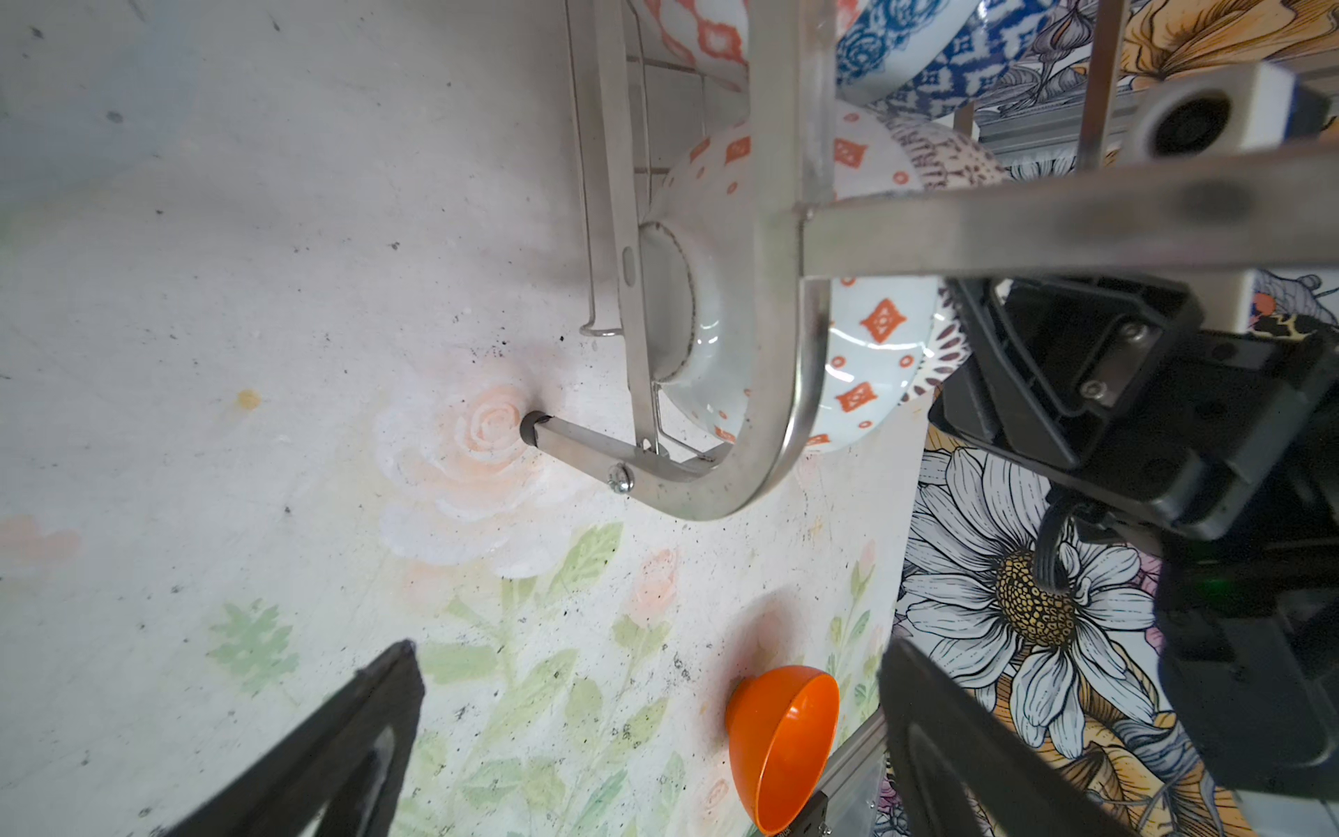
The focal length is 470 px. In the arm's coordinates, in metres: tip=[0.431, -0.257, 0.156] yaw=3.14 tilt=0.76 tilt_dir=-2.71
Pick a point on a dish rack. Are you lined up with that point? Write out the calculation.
Dish rack: at (1201, 213)
Spot straight below the gripper: (427, 485)
Error right in the image ~ 0.025 m
Error up in the image ~ 0.076 m
Image right, in the arm's axes = (cos(yaw), sin(yaw)) = (cos(3.14), sin(3.14)) = (-1.000, 0.002)
Image up, in the arm's axes = (-sin(yaw), cos(yaw)) = (-0.002, -1.000)
Move = error right * image right + error up * image up = 0.025 * (-1.000, 0.002) + 0.076 * (-0.002, -1.000) = (-0.025, -0.076) m
Target = tip + move = (0.431, -0.257) + (-0.025, -0.076) = (0.406, -0.333) m
Distance to move = sqrt((-0.025)**2 + (-0.076)**2) = 0.080 m
Lined up (within 0.02 m)? 0.080 >= 0.02, so no
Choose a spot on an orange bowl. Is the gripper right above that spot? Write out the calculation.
Orange bowl: at (783, 707)
Spot straight below the gripper: (427, 485)
Error right in the image ~ 0.210 m
Error up in the image ~ -0.193 m
Image right, in the arm's axes = (cos(yaw), sin(yaw)) = (cos(3.14), sin(3.14)) = (-1.000, 0.002)
Image up, in the arm's axes = (-sin(yaw), cos(yaw)) = (-0.002, -1.000)
Move = error right * image right + error up * image up = 0.210 * (-1.000, 0.002) + (-0.193) * (-0.002, -1.000) = (-0.210, 0.193) m
Target = tip + move = (0.431, -0.257) + (-0.210, 0.193) = (0.221, -0.064) m
Distance to move = sqrt((-0.210)**2 + 0.193**2) = 0.285 m
Lined up (within 0.02 m)? 0.285 >= 0.02, so no
